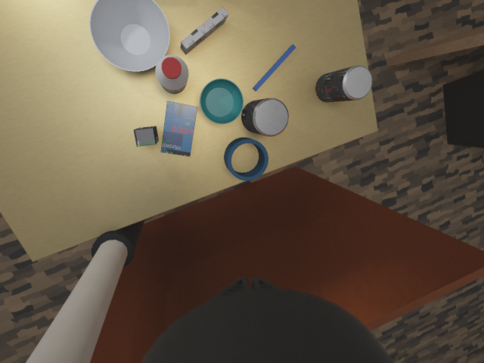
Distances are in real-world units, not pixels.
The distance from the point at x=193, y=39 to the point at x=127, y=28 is 13.8 cm.
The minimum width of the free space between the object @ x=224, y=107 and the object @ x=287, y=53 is 3.8 cm.
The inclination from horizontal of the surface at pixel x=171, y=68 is 0°.
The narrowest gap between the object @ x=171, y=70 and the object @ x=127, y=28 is 0.6 cm.
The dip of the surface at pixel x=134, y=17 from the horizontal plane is 53°.
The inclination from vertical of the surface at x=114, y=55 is 32°.
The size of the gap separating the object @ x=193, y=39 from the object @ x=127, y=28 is 2.0 cm.
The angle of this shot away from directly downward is 19°.
